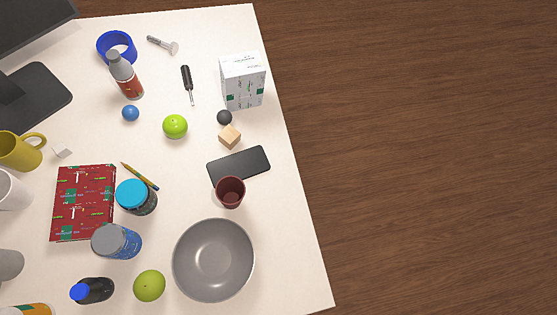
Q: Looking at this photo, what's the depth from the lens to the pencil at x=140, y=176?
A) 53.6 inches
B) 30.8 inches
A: B)
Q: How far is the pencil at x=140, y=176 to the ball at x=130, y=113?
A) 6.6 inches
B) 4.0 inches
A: A)
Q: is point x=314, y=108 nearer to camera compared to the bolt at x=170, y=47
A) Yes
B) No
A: B)
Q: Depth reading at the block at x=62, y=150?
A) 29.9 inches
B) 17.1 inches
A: A)
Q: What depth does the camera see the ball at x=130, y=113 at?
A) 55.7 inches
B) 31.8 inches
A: B)
